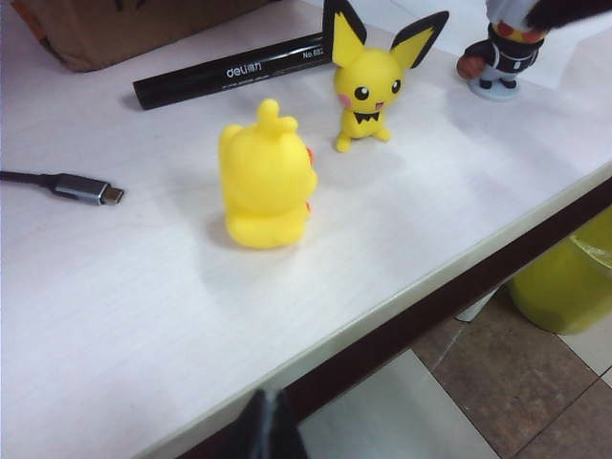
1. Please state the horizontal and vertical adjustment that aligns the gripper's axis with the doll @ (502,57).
Right: 11.1 cm, up: 4.6 cm.
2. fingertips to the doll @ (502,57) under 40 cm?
Yes.
